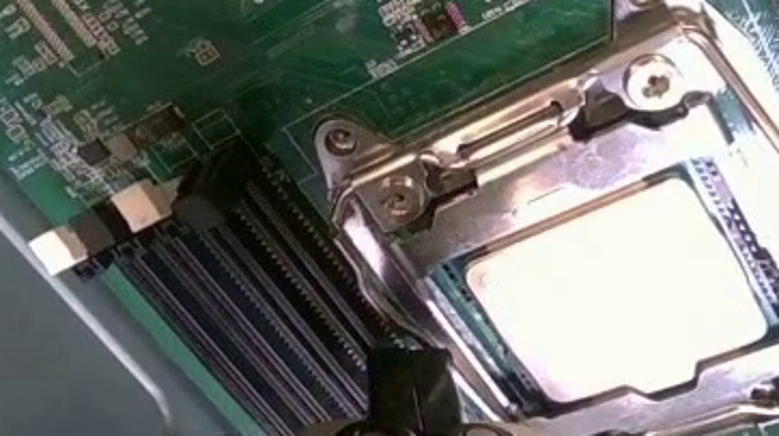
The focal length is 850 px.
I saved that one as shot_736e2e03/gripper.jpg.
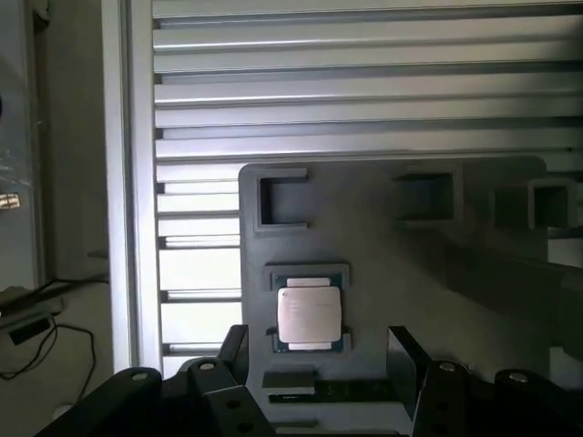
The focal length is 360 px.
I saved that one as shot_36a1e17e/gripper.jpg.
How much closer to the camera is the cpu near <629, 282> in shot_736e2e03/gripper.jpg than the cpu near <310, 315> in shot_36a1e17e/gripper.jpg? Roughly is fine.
9 cm

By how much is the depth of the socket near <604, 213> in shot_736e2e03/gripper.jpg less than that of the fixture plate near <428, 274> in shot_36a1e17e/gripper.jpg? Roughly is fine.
11 cm

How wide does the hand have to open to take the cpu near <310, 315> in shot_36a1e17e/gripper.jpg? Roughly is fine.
approximately 4 cm

